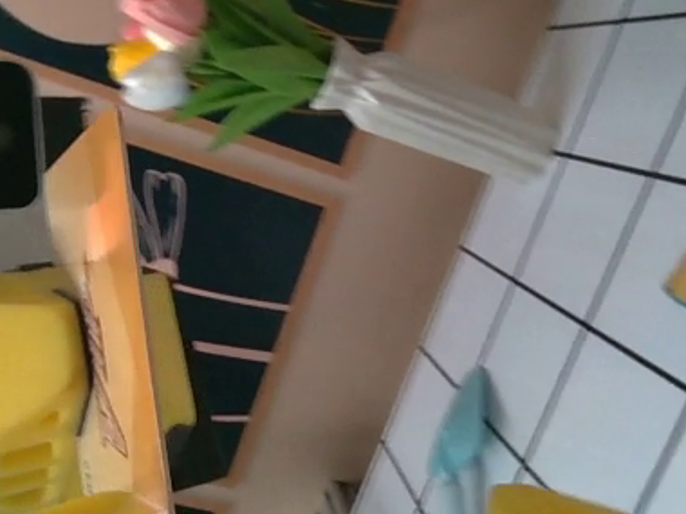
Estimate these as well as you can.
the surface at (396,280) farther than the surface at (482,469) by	8 inches
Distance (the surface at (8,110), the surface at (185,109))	12 inches
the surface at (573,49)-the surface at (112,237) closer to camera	the surface at (112,237)
